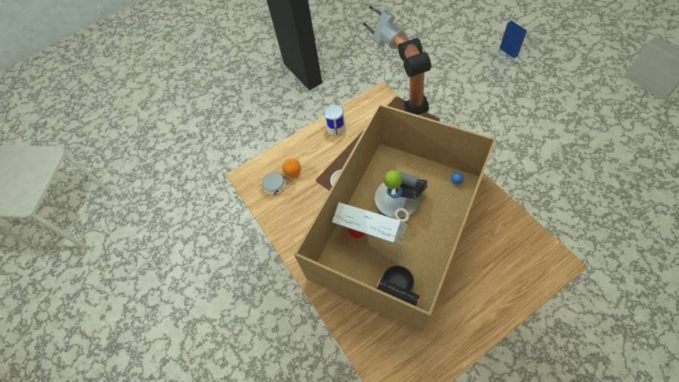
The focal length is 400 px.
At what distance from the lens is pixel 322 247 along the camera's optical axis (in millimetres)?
1340

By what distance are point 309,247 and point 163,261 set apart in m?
1.461

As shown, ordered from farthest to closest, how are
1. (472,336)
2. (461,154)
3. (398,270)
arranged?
(461,154) > (398,270) > (472,336)

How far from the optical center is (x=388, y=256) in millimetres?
1331

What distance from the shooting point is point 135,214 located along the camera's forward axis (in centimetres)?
250.1

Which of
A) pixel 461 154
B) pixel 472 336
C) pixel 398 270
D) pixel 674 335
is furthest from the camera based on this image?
pixel 674 335

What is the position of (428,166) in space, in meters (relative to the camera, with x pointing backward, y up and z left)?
(-1.492, 0.091, -0.330)

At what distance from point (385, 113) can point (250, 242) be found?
4.219ft

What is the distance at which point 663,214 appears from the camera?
2.192 metres

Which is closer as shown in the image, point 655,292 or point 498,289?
point 498,289

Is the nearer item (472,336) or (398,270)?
(472,336)

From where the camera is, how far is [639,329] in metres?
1.920

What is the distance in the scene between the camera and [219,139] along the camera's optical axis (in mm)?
2745

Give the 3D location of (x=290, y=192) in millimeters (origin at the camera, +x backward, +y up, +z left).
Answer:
(-1497, -4, 182)

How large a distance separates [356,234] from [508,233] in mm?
504

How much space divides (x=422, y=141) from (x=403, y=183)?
0.192 meters

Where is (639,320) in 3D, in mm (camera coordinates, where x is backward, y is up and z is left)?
(-1938, -625, -1445)

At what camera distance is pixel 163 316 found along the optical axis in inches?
85.12

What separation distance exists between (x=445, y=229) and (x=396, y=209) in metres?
0.177

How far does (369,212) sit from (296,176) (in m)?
0.407

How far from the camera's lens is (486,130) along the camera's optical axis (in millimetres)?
2578

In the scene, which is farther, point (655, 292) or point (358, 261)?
point (655, 292)

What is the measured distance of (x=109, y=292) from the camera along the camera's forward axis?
2257 mm
